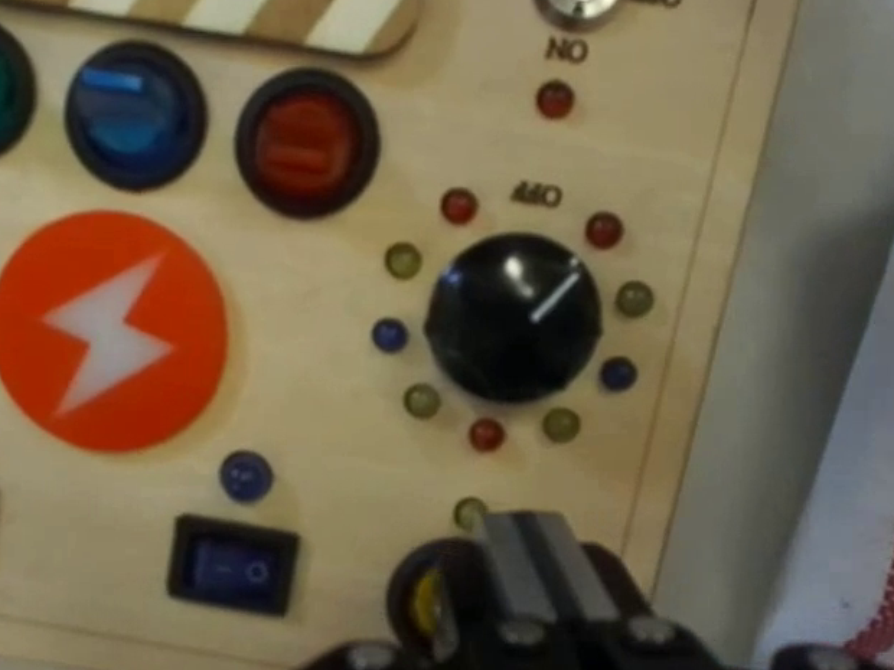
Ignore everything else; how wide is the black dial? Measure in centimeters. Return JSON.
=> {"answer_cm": 2.6}
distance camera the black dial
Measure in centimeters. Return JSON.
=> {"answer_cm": 16.0}
